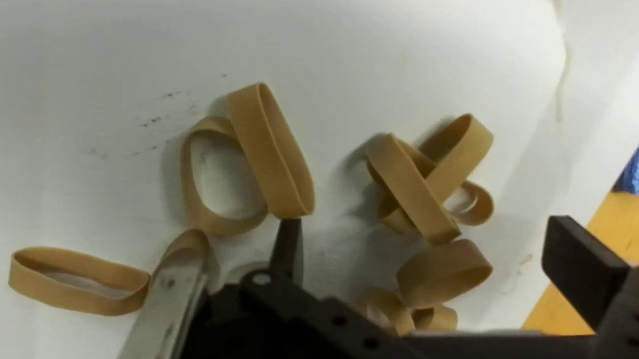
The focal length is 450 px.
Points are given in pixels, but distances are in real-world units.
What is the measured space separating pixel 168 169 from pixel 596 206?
0.607 ft

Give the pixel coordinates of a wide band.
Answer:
(444, 271)

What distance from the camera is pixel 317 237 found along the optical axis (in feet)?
0.662

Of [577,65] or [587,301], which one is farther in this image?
[577,65]

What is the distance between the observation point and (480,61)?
16.7cm

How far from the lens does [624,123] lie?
171 millimetres

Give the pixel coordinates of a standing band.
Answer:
(270, 150)

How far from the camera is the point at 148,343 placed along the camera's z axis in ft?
0.305

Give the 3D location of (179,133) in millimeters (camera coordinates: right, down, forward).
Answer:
(-55, -18, 181)

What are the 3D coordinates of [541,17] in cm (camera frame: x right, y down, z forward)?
(8.1, -5.9, 15.9)

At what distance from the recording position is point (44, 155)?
7.28 inches

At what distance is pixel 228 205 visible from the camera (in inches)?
7.66

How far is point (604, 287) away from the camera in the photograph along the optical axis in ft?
0.417

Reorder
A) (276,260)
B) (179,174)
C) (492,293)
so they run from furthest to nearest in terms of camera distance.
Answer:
1. (492,293)
2. (179,174)
3. (276,260)

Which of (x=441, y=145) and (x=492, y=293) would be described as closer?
(x=441, y=145)

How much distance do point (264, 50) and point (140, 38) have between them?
45 mm

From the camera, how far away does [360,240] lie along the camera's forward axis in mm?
202

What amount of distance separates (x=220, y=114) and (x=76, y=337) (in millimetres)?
140
